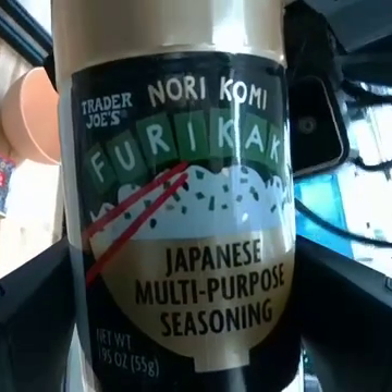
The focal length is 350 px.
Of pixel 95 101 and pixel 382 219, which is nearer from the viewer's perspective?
pixel 95 101

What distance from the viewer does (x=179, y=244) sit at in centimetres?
7.2

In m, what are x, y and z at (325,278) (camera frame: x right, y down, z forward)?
(0.031, 0.020, 0.089)

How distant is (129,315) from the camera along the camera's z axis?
74 mm

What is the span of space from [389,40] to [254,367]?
18.5 centimetres

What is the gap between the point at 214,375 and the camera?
0.249 feet

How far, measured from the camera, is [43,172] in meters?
0.576

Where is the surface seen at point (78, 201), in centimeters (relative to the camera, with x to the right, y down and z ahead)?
(-2.7, 0.1, 7.8)

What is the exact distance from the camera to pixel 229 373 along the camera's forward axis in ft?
0.252

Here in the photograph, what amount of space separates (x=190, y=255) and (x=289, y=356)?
37mm

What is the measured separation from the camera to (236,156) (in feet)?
0.245

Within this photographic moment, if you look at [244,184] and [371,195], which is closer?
[244,184]

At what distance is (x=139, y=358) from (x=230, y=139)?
0.050m

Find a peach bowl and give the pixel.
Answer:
(31, 114)

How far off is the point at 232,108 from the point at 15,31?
610 mm

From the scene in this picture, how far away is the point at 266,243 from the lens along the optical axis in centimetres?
7.9

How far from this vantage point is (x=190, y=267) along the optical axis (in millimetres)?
73
